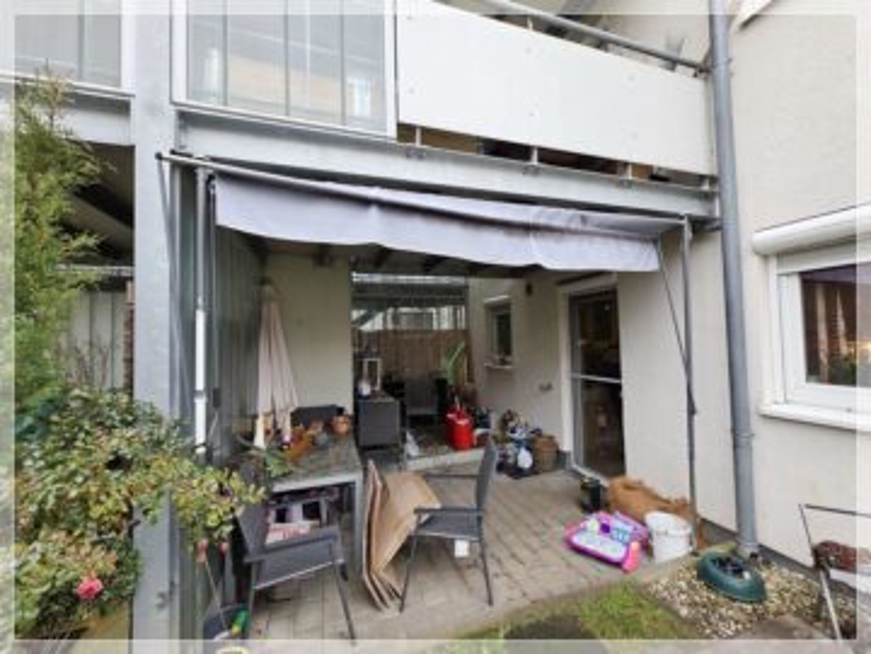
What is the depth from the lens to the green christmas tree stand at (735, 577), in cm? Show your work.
Edges: (698, 558), (765, 599)
True size across the view ≈ 49.3 cm
Size in the image = √((765 − 698)² + (599 − 558)²) = 79 px
Focal length ≈ 330 px
Distance from the camera = focal length × true size ÷ size in the image = 330 × 49.3 ÷ 79 = 205.9 cm
